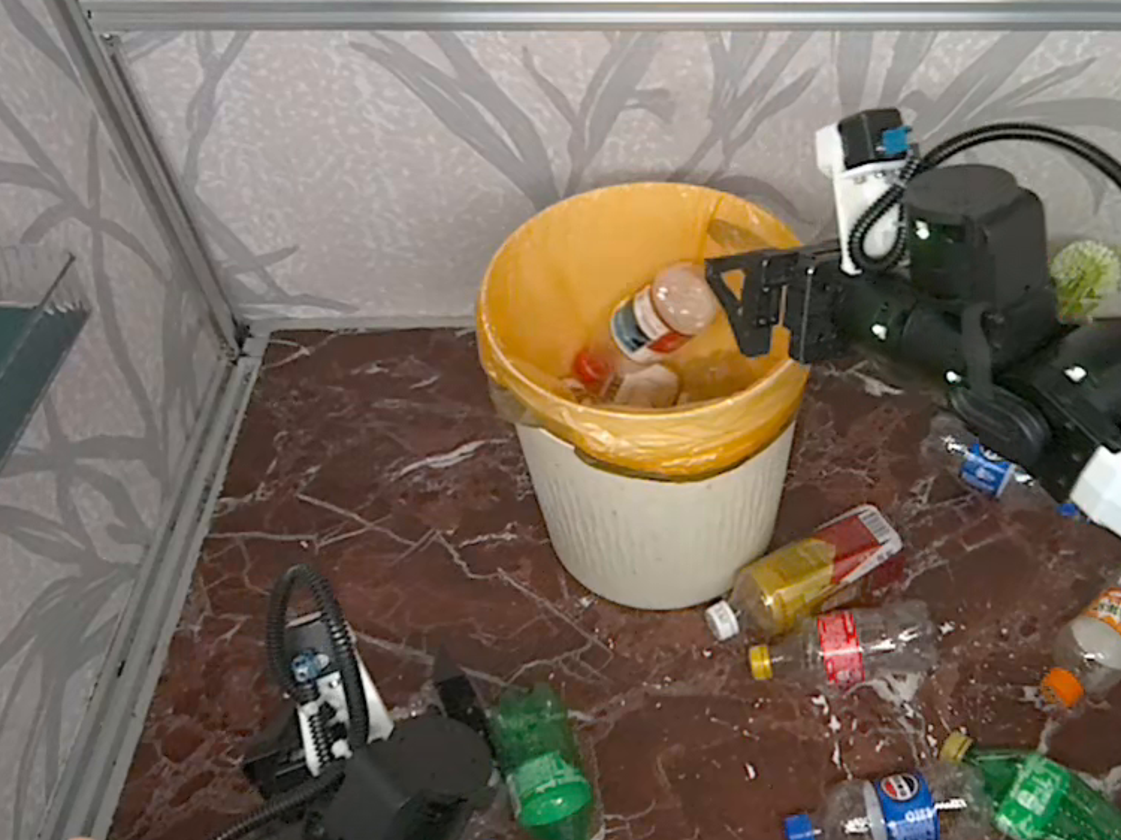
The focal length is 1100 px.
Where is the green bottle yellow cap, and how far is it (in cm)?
(532, 724), 87.6 cm
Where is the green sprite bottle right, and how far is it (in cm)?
(1057, 813), 88.0 cm
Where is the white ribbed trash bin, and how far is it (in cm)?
(628, 538), 90.3 cm
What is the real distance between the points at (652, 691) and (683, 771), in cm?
7.8
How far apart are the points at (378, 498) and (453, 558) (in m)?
0.109
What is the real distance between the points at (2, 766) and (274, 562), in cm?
26.4
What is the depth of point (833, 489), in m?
1.092
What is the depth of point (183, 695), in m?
0.955
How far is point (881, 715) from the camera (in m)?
0.941
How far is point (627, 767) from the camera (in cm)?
91.3
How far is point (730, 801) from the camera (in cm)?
89.3
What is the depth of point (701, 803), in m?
0.892
